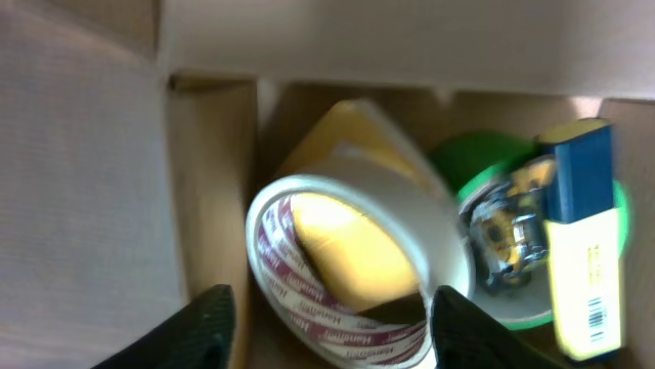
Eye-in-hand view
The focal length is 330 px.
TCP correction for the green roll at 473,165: 0.06 m right, 0.02 m up
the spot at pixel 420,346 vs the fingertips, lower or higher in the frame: lower
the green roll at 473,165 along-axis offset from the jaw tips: 0.06 m
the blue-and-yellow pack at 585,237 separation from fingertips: 0.10 m
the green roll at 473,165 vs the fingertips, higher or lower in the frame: higher
